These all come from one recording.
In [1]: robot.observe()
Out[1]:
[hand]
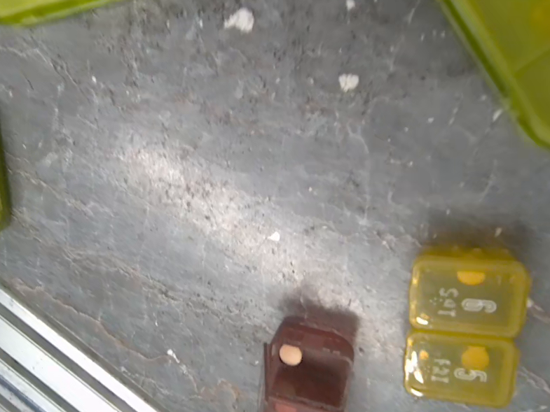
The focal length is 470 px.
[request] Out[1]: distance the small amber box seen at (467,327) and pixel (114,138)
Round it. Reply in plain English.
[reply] roughly 18 centimeters
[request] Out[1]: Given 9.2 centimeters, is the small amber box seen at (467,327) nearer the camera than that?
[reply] no
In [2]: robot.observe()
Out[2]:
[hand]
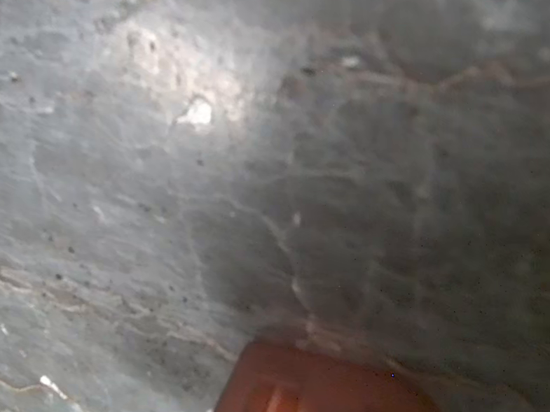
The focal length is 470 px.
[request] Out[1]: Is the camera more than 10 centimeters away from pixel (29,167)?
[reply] yes
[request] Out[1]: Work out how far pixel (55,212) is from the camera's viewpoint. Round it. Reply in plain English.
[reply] 25 centimeters, roughly.
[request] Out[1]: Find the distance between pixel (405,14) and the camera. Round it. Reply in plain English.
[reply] Somewhere near 19 centimeters.
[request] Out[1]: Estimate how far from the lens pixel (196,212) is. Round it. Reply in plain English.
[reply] The depth is 23 centimeters.
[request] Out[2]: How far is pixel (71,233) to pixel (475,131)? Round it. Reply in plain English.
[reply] ~7 centimeters
